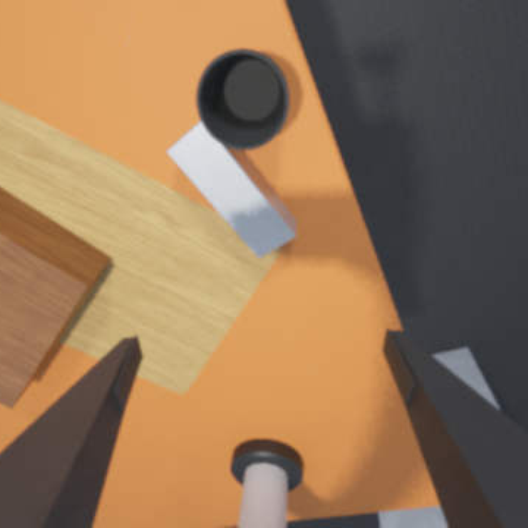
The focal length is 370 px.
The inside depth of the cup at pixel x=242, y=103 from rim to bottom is 4.6 centimetres.
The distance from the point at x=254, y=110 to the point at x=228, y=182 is 5.0 centimetres.
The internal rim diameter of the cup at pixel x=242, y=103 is 4.7 centimetres.
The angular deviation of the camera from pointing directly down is 32 degrees.
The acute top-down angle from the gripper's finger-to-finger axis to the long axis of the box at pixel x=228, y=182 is 54 degrees.
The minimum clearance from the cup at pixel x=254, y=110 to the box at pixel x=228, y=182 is 0.6 centimetres.
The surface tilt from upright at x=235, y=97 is 89 degrees.
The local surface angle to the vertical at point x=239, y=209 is 90 degrees.
